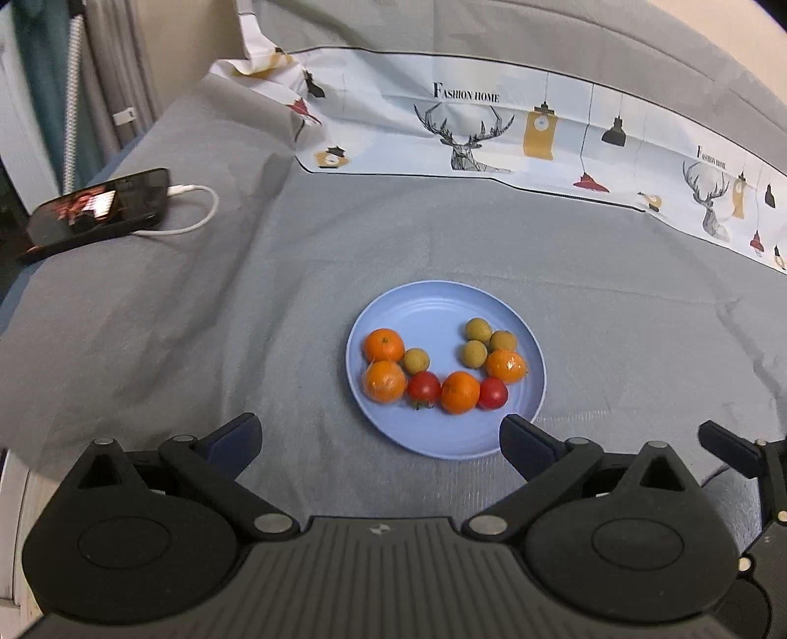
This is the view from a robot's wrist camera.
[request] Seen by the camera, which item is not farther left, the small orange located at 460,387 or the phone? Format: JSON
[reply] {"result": "the small orange"}
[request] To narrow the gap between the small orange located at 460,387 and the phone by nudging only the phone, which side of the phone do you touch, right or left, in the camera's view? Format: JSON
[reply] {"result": "left"}
